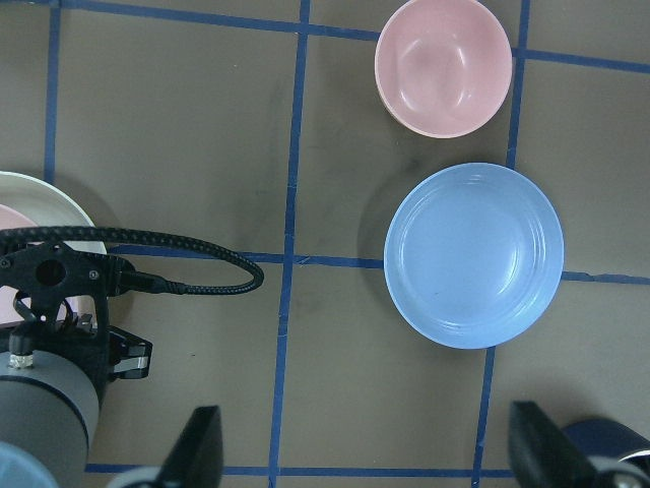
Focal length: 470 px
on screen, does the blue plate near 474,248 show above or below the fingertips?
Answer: above
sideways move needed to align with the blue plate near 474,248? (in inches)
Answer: right by 5.9in
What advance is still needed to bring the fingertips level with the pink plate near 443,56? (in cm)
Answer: around 36.3cm
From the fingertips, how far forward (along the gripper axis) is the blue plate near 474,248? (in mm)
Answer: around 369mm
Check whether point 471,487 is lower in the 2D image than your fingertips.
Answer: yes
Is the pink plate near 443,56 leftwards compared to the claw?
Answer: no
